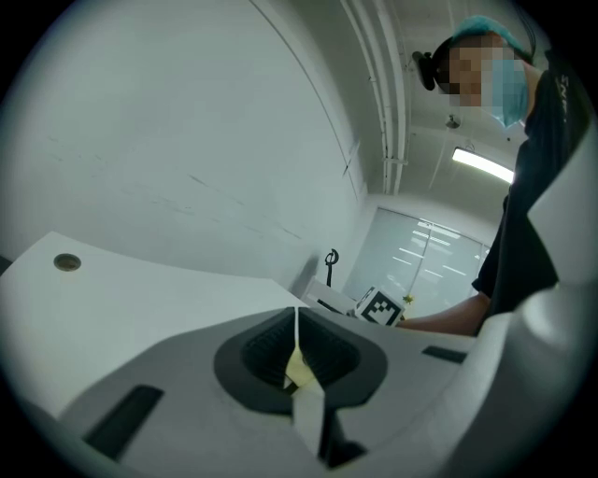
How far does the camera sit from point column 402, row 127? approximately 1.117 meters
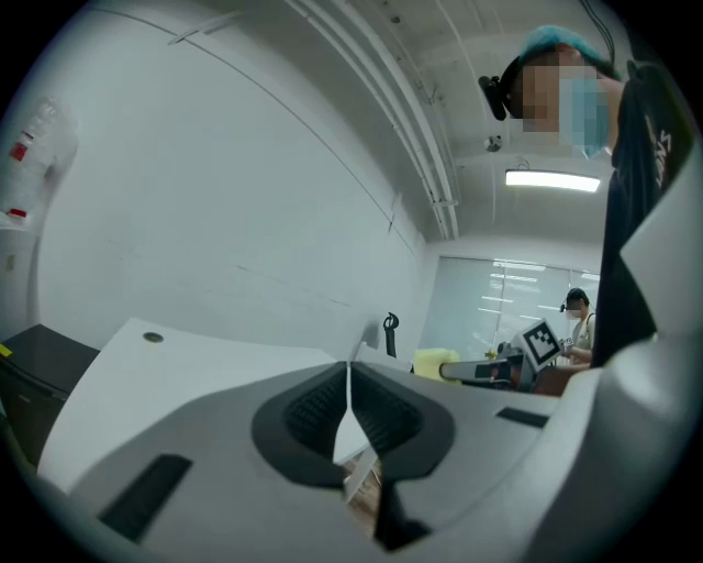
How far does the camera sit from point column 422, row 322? approximately 2.417 meters
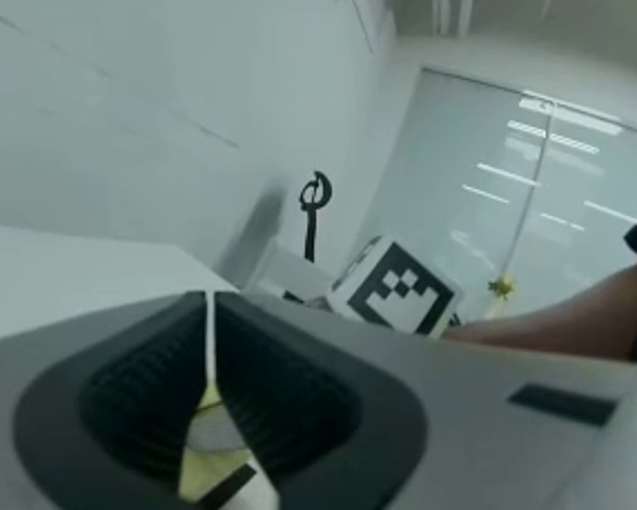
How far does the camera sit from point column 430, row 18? approximately 2.308 meters
